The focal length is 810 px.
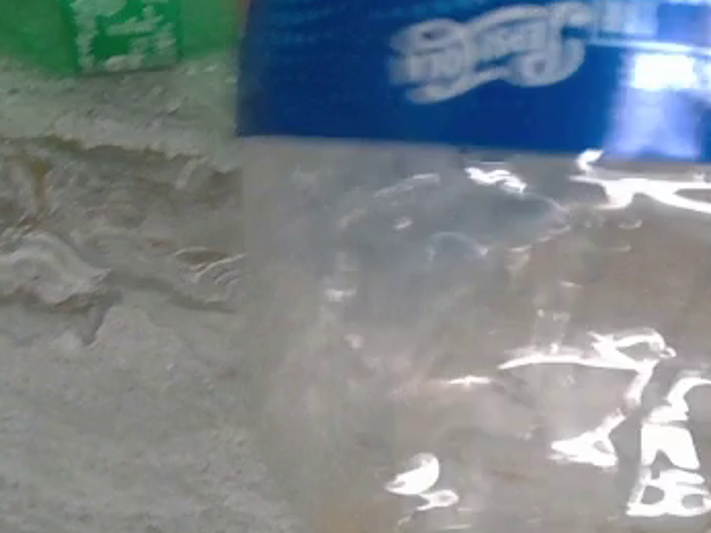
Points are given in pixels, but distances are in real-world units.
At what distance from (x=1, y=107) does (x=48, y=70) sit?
1.8cm

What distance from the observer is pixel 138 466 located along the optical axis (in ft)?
0.72

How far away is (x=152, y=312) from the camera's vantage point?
24.2 cm

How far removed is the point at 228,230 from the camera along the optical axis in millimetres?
261

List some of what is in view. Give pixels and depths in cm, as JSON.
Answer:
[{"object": "blue-label bottle", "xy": [533, 341], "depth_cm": 6.4}]

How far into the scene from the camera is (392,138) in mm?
63

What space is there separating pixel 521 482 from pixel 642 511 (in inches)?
0.43

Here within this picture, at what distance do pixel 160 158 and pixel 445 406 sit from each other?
0.22 metres

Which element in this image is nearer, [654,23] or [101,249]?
[654,23]

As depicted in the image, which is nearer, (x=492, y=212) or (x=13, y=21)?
(x=492, y=212)

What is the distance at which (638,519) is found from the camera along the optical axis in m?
0.06

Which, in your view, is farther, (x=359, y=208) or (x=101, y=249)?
(x=101, y=249)

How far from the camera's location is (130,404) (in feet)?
0.75

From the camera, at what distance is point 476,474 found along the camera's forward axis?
64 mm

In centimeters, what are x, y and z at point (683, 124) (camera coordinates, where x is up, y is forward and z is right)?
(1.1, 6.0, 2.5)

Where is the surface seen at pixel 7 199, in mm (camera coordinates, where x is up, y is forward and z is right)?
(18, 248, -98)

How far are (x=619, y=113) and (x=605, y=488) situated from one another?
0.099 feet

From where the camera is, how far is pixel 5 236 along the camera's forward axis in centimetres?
24.2
